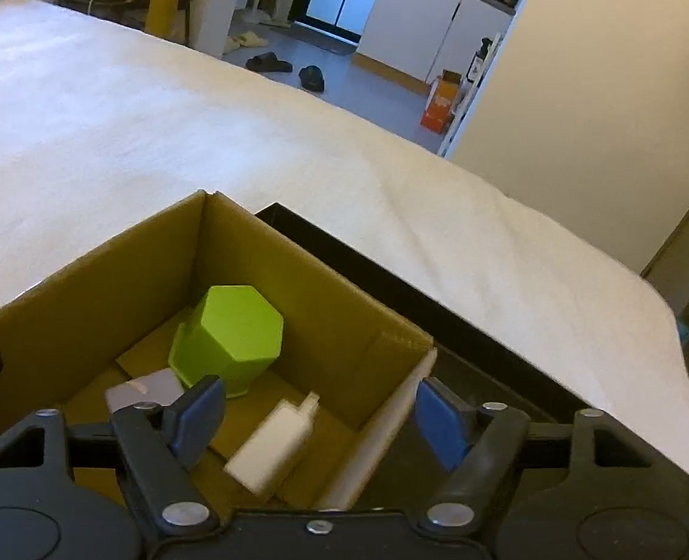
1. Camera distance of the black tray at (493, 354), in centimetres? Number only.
33.6
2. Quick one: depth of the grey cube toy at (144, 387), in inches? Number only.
7.6
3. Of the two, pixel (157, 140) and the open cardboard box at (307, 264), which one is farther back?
pixel (157, 140)
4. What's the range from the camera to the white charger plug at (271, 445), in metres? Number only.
0.206
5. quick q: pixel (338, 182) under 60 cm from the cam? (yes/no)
yes
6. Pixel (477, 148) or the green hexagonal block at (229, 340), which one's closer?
green hexagonal block at (229, 340)
